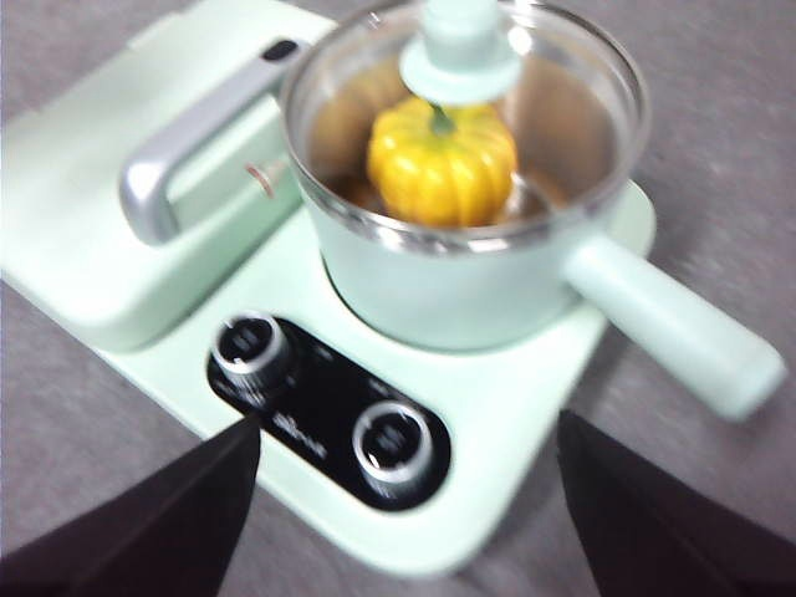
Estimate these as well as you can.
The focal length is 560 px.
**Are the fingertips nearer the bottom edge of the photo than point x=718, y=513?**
No.

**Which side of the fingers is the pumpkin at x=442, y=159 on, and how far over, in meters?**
0.017 meters right.

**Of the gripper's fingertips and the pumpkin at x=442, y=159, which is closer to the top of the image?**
The pumpkin at x=442, y=159.

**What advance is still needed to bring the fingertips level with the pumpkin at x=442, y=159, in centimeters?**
About 18.5 centimeters.

